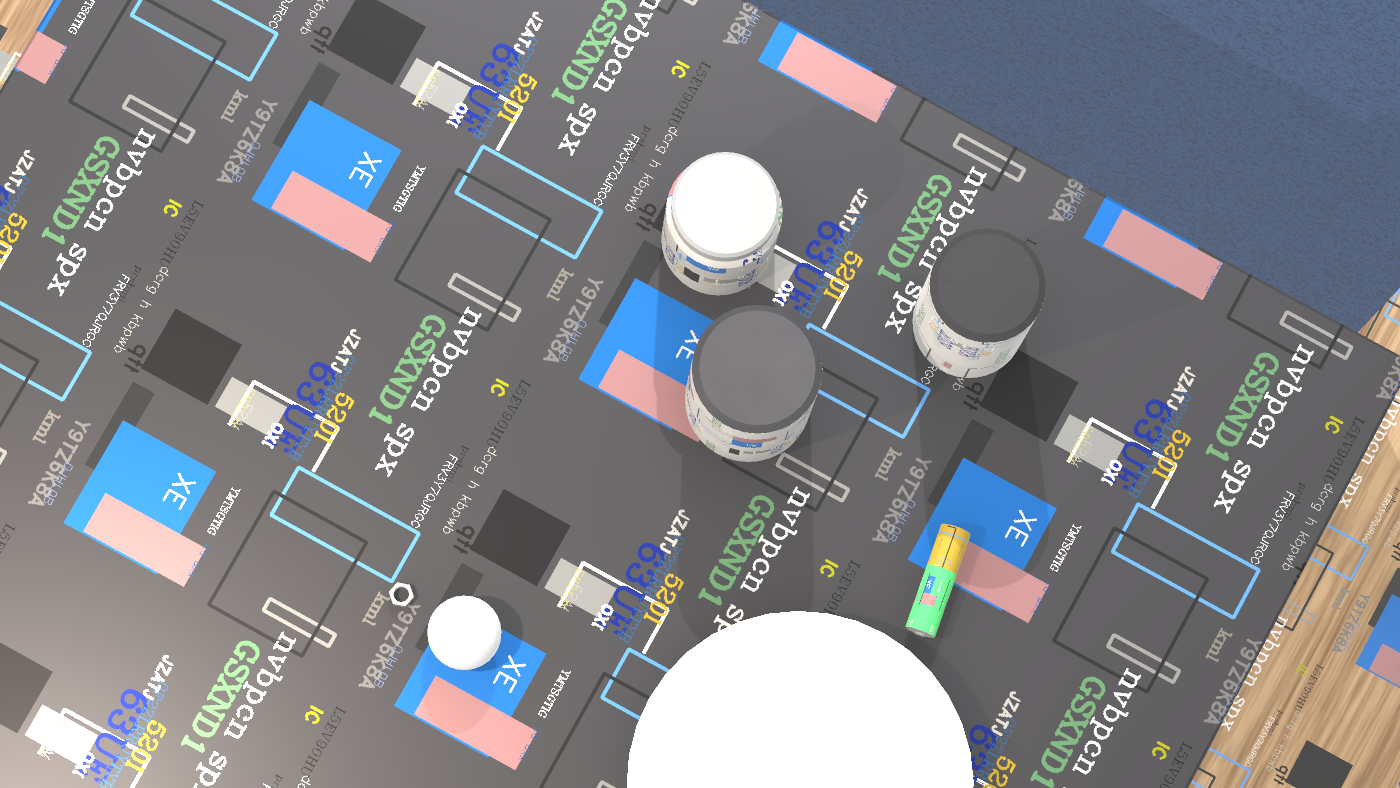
What is the depth value of pixel (694, 356)? Report lengths in metres. Number only.
2.71
Depth of the nut @ (398, 587) from the viewer? Report lengths in metres. Number only.
2.78
Is the can @ (978, 303) in excess of 1 meter from the lens?
yes
Judging from the image, how far is the battery @ (938, 580) from the can @ (978, 303)? Report lengths in metres. Number only.
0.18
Estimate the camera's range to pixel (756, 199). Report lengths in metres. Number only.
2.73
What depth would a depth sensor at the camera report for pixel (116, 261)? Report lengths in metres. Number only.
2.81
